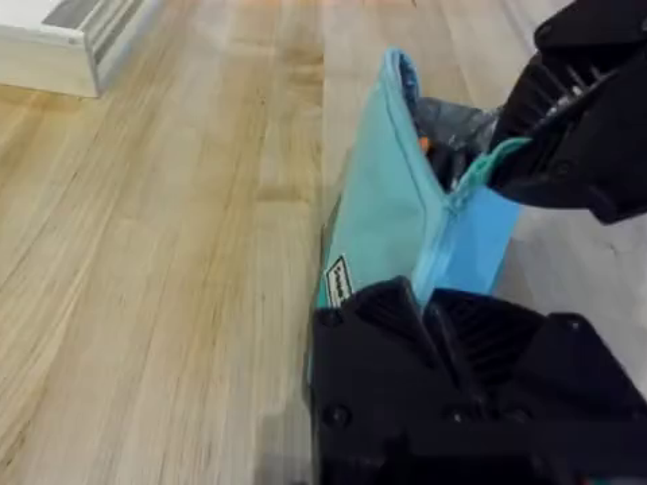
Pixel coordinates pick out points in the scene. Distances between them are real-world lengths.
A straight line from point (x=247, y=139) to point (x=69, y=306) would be 18.1cm long.
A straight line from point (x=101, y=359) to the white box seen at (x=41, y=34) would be 24.8cm long.
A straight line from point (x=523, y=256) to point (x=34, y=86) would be 39.2cm long.
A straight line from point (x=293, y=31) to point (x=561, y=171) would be 38.4cm long.
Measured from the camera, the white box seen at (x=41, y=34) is 35.0cm away.
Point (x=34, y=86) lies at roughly 38.4cm from the camera.
